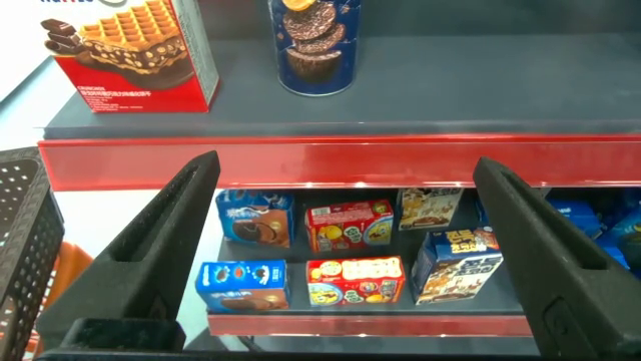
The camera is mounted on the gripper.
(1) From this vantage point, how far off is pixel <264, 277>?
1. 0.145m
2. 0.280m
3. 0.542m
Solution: 3
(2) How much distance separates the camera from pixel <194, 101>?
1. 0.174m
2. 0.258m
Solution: 2
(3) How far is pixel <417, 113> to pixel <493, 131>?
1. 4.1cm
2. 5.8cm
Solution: 2
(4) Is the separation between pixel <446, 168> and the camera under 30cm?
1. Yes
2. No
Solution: 1
